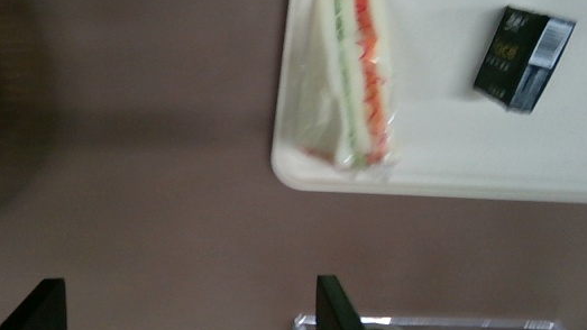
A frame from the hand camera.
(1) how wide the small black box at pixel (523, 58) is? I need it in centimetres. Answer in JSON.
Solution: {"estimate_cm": 5.5}
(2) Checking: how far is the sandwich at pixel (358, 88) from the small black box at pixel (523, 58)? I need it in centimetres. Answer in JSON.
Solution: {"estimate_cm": 12.9}
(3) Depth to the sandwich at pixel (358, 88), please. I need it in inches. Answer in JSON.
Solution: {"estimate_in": 12.3}
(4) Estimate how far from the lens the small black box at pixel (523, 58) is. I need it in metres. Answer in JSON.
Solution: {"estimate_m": 0.323}
